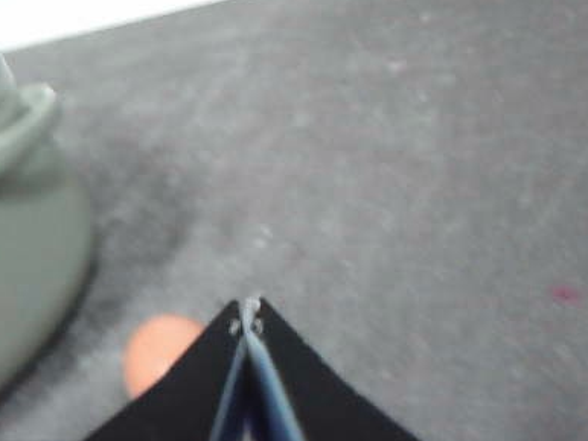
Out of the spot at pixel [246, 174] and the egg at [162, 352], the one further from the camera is the spot at pixel [246, 174].
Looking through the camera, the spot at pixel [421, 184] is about 39 centimetres away.
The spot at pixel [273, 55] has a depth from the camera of 61 centimetres.
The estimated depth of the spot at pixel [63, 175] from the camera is 37 centimetres.
